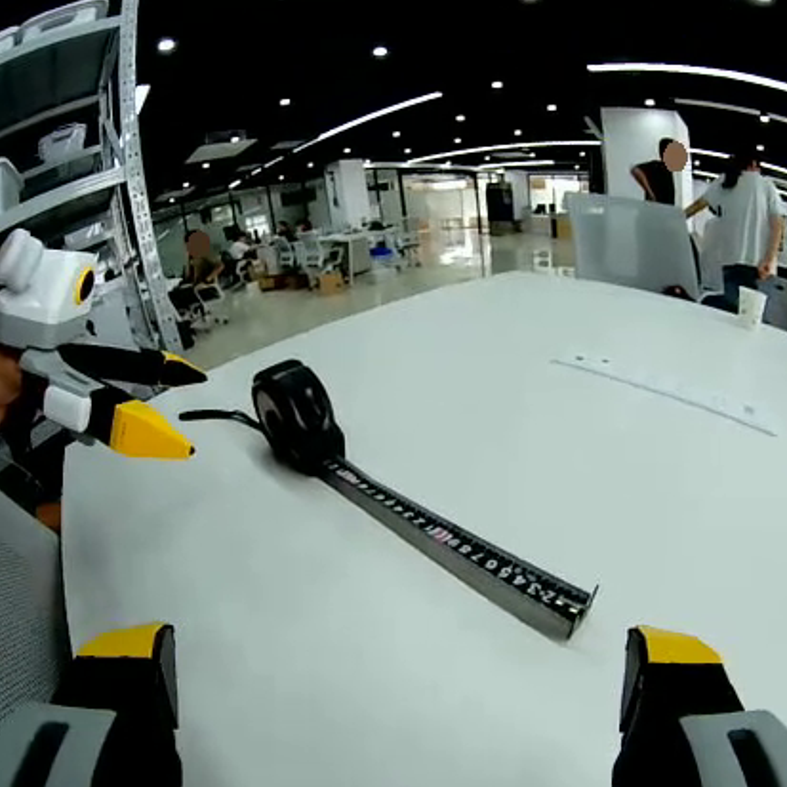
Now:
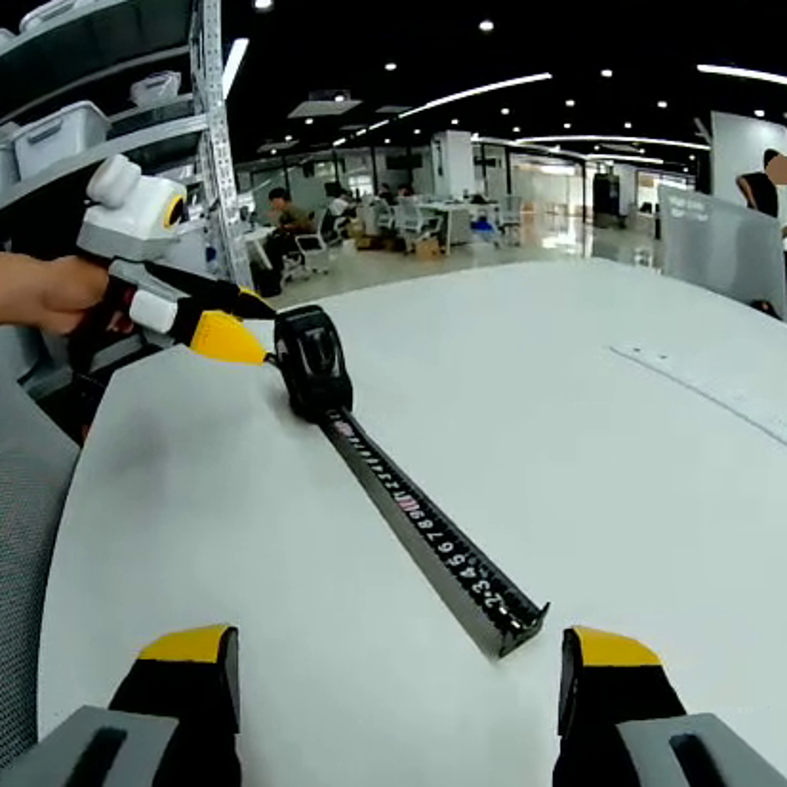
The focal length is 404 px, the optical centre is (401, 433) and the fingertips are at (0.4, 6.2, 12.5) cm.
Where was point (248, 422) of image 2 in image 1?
[243, 485]
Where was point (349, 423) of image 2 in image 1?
[350, 471]
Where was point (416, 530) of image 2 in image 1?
[460, 557]
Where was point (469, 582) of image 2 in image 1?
[523, 587]
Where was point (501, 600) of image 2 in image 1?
[555, 595]
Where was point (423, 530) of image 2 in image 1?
[467, 555]
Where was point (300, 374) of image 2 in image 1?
[294, 431]
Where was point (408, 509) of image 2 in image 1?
[444, 540]
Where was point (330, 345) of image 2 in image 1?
[319, 398]
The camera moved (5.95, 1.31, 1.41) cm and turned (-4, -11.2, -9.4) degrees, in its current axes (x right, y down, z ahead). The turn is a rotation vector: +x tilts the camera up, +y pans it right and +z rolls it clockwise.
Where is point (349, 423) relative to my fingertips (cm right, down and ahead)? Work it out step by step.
Match in image 1: (350, 471)
Lens distortion: small
Corrected for the turn = (350, 471) rotated by (4, 11.2, 9.4) degrees = (426, 440)
Shift in x = 426 - 349 = 77 px
Pixels from centre = 426 - 401 = 25 px
Depth = (focal length · move right - pixels from centre · move ahead) / shift = (404 · 5.95 - 25 · 1.41) / 77 = (2403.8 - 35.25) / 77 = 2368.55 / 77 = 30.8 cm
Right of the camera = (x - centre x) · depth / focal length = (349 - 401) · 30.8 / 404 = -4.0 cm
Down from the camera = (y - centre y) · depth / focal length = (423 - 433) · 30.8 / 404 = -0.8 cm
From the fingertips = (right, down, depth) - fingertips = (-4.0, -0.8, 30.8) - (0.4, 6.2, 12.5) = (-4.4, -7.0, 18.3) cm
Between the fingers? no
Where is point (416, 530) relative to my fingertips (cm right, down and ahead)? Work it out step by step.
Match in image 1: (460, 557)
Lens distortion: small
Corrected for the turn = (460, 557) rotated by (4, 11.2, 9.4) degrees = (522, 546)
Shift in x = 522 - 416 = 106 px
Pixels from centre = 522 - 401 = 121 px
Depth = (focal length · move right - pixels from centre · move ahead) / shift = (404 · 5.95 - 121 · 1.41) / 106 = (2403.8 - 170.61) / 106 = 2233.19 / 106 = 21.1 cm
Right of the camera ≈ 0.8 cm
Down from the camera ≈ 5.2 cm
From the fingertips = (right, down, depth) - fingertips = (0.8, 5.2, 21.1) - (0.4, 6.2, 12.5) = (0.4, -1.0, 8.6) cm
Between the fingers? no
